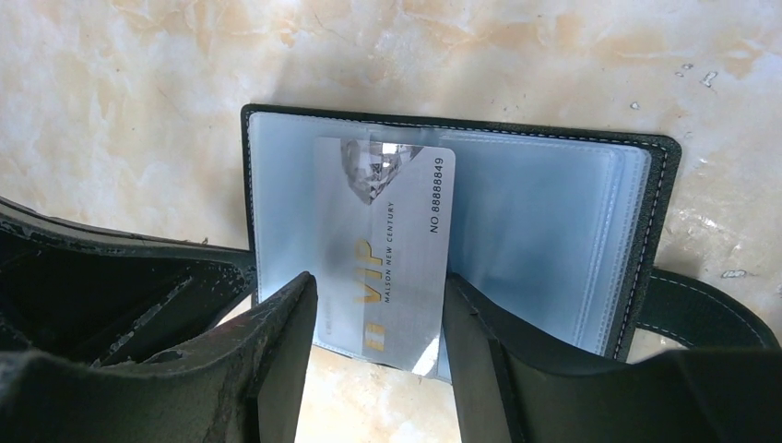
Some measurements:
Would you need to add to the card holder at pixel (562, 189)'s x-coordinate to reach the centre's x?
no
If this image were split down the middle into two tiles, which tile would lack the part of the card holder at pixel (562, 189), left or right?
left
